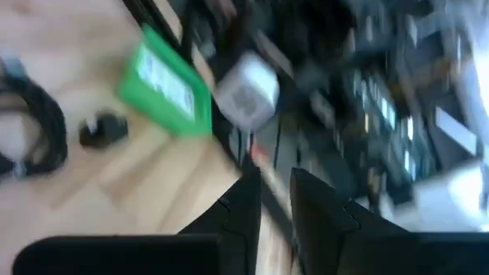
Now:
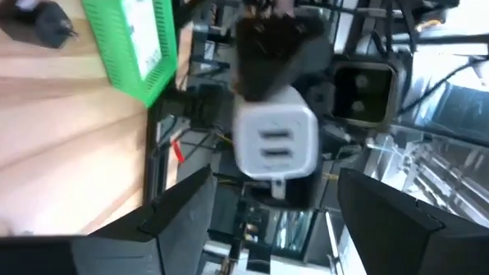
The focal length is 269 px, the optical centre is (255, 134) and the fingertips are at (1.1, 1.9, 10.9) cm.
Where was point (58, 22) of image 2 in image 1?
[117, 123]
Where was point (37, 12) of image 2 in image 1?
[101, 126]
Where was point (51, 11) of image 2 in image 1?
[108, 121]
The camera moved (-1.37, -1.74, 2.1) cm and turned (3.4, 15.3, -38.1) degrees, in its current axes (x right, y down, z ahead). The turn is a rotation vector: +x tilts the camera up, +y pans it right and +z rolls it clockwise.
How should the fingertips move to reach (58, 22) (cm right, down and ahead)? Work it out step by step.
Same point in image 1: (117, 123)
Lens distortion: small
Corrected for the turn = (117, 123) rotated by (-3.4, -15.3, 38.1) degrees = (58, 15)
Shift in y = 15 - 22 = -7 px, too small to triangulate
Depth by eye: about 22.5 cm
Right of the camera: about -16.7 cm
Down from the camera: about -9.5 cm
Offset = (right, down, depth) - fingertips = (-16.7, -9.5, 22.5) - (1.1, 1.9, 10.9) = (-17.8, -11.4, 11.6) cm
Would the fingertips close on that exact spot? no
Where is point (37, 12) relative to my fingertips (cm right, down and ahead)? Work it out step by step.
Same point in image 1: (101, 126)
Lens distortion: small
Corrected for the turn = (101, 126) rotated by (-3.4, -15.3, 38.1) degrees = (38, 3)
Shift in y = 3 - 12 = -9 px, too small to triangulate
Depth by eye: about 21.2 cm
Right of the camera: about -17.5 cm
Down from the camera: about -9.8 cm
Offset = (right, down, depth) - fingertips = (-17.5, -9.8, 21.2) - (1.1, 1.9, 10.9) = (-18.6, -11.7, 10.3) cm
Would the fingertips close on that exact spot? no
